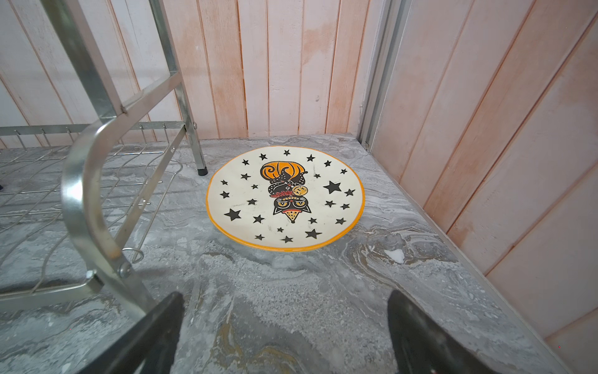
<question>What's the spacing between the jaw tips and the rack leg at x=97, y=208? No need to be exact.</question>
<answer>5 inches.</answer>
<question>How far past the fingertips, in the pointing direction, is the black-starred plate at x=285, y=197? No need to be exact.</question>
<answer>8 inches.</answer>
